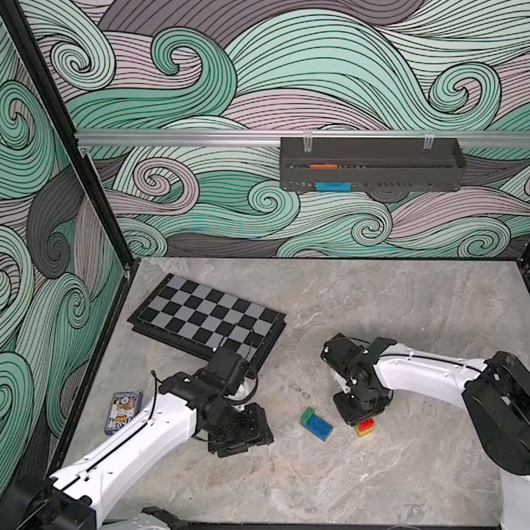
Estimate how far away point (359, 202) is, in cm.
114.2
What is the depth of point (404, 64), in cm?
86.2
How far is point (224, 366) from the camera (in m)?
0.676
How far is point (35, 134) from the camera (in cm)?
87.1
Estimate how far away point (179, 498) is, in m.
0.821
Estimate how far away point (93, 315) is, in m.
1.102
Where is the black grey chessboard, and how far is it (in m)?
(215, 326), 1.035 m
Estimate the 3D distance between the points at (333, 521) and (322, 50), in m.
0.919
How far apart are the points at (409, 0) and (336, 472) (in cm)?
92.0
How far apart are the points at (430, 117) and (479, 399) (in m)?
0.697
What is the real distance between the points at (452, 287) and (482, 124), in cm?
42.7
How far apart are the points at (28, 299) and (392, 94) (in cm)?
86.9
